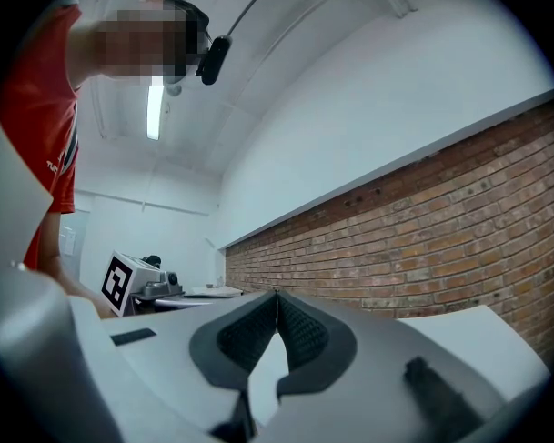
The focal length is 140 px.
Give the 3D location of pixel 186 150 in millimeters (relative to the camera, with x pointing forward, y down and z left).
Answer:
(2381, -1476, 1876)

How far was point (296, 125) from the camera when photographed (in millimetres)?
1155

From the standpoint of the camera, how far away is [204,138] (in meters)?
2.22

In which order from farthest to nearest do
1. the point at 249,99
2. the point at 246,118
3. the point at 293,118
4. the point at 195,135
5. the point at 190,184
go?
the point at 190,184
the point at 195,135
the point at 246,118
the point at 249,99
the point at 293,118

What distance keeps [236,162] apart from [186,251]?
1.90 metres

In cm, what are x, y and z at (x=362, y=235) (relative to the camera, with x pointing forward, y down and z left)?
(71.6, 7.7, -49.1)

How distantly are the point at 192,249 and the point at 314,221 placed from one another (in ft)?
7.57

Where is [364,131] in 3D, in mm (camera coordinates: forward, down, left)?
(637, -522, -501)

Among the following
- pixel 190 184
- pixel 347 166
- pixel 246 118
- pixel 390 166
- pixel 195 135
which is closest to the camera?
pixel 390 166

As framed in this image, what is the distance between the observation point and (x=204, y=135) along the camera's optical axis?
2.15 meters

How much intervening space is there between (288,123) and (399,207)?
4.177ft

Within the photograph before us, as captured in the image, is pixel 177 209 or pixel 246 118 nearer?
pixel 246 118

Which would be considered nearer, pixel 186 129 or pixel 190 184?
pixel 186 129

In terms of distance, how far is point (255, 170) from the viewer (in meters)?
1.66

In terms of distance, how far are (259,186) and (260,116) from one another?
52.08 inches

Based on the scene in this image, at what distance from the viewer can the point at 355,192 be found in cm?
79.1

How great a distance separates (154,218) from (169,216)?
290mm

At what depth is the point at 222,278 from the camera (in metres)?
2.31

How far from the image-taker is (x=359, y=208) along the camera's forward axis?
0.76m

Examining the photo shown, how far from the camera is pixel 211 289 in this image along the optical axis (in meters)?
1.80

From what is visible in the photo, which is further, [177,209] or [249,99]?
[177,209]

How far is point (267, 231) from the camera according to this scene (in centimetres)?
149.2

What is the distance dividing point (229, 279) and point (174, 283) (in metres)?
2.30
